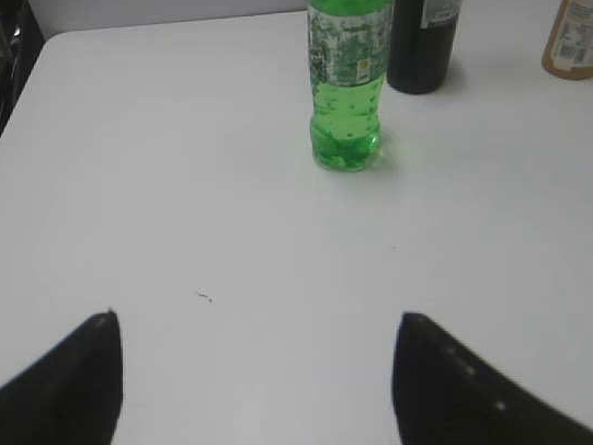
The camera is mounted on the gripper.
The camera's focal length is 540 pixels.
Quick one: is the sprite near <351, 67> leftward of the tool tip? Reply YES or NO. NO
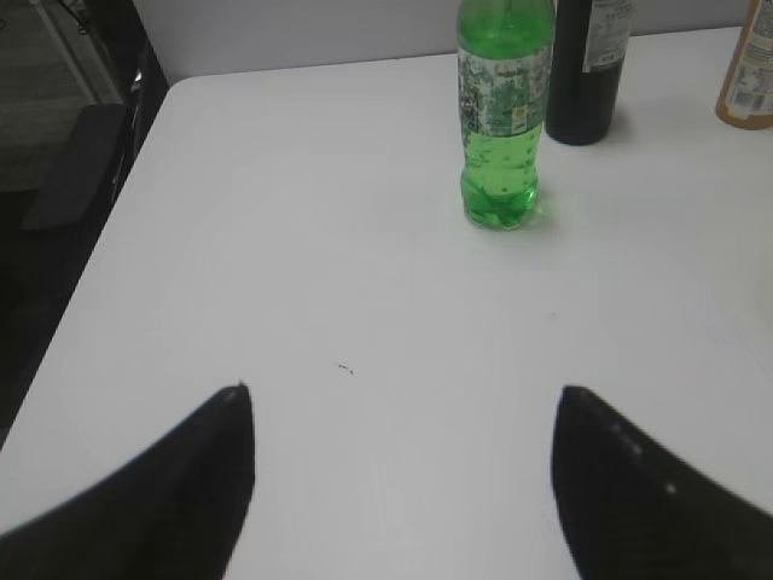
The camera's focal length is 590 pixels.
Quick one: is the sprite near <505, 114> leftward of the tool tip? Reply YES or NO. NO
